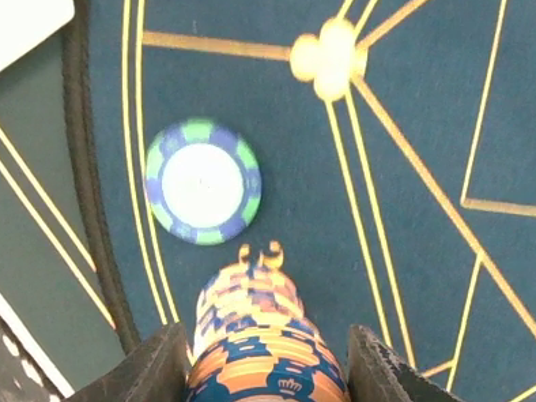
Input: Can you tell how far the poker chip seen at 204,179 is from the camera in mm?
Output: The depth is 201 mm.
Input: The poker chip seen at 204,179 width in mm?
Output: I'd put it at 40 mm.
